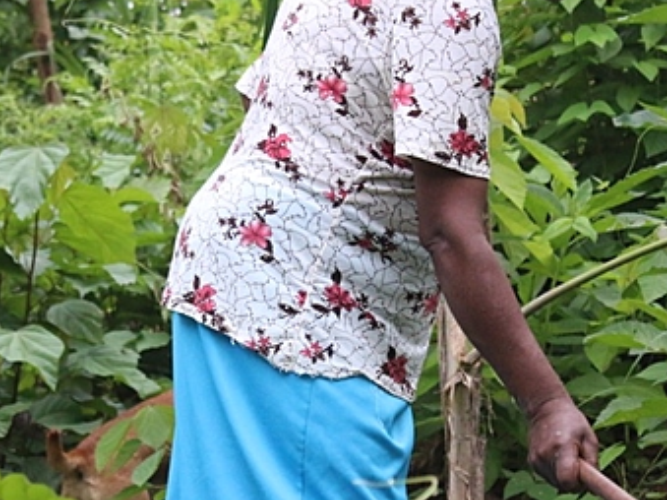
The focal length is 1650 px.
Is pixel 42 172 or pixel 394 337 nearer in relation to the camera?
pixel 394 337

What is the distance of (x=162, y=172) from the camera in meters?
4.11

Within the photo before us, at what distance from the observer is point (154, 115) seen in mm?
3959

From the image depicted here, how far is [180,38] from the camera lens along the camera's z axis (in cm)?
466

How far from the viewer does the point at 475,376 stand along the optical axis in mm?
2795

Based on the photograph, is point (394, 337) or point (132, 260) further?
point (132, 260)

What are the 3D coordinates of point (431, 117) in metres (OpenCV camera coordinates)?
(0.12, -0.17, 2.05)

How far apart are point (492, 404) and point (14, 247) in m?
1.14

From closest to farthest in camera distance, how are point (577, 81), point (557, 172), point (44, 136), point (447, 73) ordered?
point (447, 73) → point (557, 172) → point (577, 81) → point (44, 136)

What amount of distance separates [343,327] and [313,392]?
0.10 meters

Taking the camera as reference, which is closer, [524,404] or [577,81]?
[524,404]

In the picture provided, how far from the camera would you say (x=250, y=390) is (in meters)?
2.20

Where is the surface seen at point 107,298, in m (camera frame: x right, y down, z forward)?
(-0.53, 0.11, 3.87)

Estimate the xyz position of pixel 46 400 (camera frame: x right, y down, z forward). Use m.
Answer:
(-0.62, 0.32, 3.52)

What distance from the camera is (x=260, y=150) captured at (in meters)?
2.23

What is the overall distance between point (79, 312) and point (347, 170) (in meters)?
1.50

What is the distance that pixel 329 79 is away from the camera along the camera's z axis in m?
2.17

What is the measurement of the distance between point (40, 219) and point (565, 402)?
1729mm

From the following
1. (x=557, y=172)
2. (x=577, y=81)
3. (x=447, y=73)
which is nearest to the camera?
(x=447, y=73)

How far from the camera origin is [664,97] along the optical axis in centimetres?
359

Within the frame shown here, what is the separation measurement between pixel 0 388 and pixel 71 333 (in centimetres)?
29

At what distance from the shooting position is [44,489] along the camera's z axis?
115cm

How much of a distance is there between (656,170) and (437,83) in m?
0.94
